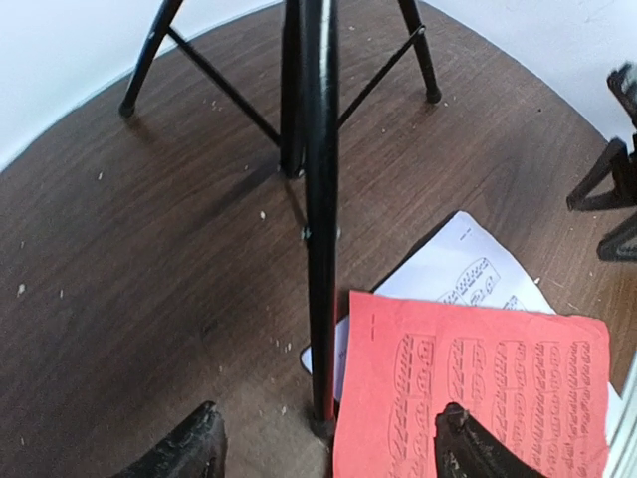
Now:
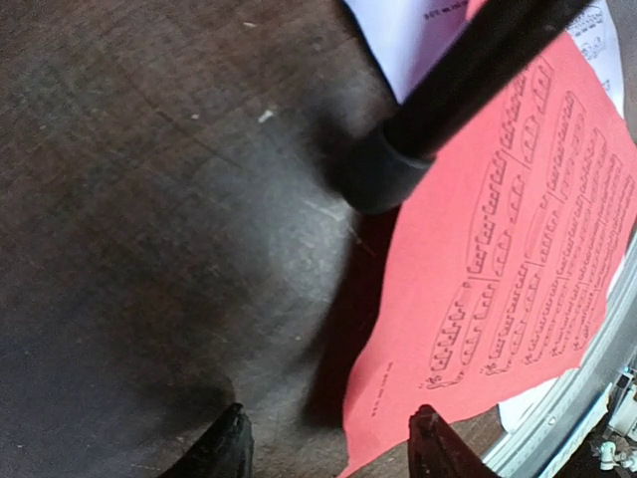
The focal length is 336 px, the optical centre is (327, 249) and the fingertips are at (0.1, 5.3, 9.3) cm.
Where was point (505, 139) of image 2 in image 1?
[402, 390]
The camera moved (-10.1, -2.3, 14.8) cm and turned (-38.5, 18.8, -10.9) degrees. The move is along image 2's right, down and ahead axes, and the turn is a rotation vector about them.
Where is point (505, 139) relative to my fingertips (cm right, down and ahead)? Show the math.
In image 1: (402, 390)
Lens distortion: too large to triangulate
Estimated depth ≈ 11.2 cm
Right of the camera ≈ 6.8 cm
Down from the camera ≈ -4.2 cm
From the fingertips = (right, down, depth) - fingertips = (6.8, -4.2, 11.2) - (0.1, 5.3, 9.3) = (6.7, -9.5, 1.9) cm
Is that point where the fingertips would close? no
